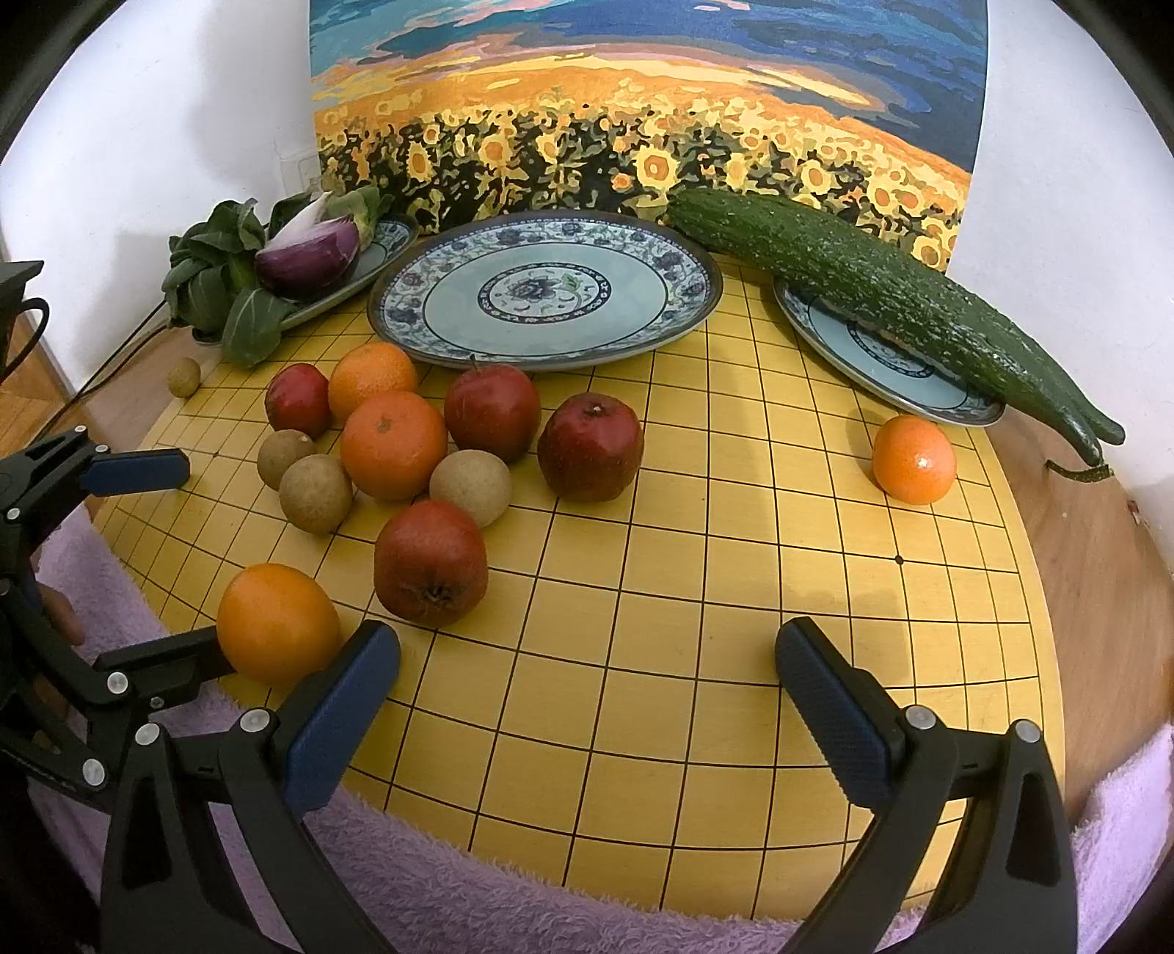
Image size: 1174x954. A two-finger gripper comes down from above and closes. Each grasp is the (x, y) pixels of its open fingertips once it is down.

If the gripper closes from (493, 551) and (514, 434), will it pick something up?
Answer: No

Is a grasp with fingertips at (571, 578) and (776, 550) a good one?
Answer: No

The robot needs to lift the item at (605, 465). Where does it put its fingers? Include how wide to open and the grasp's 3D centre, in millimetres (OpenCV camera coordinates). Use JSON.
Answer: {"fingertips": [[516, 476], [663, 476]], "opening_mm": 45, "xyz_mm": [0, -5, 137]}

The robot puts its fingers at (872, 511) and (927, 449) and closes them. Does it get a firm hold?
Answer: Yes

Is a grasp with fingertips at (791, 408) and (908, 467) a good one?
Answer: No

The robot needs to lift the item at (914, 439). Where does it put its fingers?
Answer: [[847, 429], [954, 526]]

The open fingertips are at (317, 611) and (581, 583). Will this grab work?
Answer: Yes

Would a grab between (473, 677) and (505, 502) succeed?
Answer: No

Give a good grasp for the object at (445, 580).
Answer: [[367, 576], [522, 598]]

